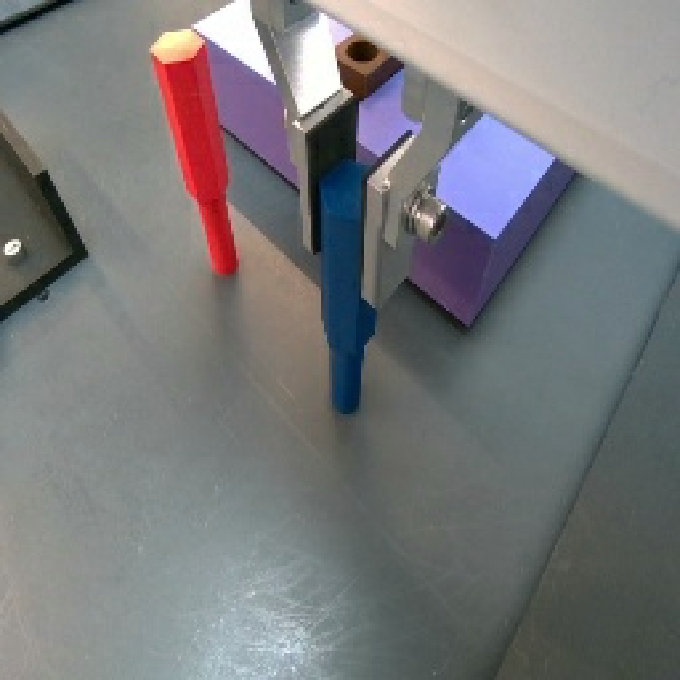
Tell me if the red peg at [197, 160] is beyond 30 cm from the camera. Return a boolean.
false
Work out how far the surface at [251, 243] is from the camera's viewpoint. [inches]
10.3 in
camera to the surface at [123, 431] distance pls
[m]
0.204 m
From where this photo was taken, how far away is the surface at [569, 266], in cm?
25.0 cm
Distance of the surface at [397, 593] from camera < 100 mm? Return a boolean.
false
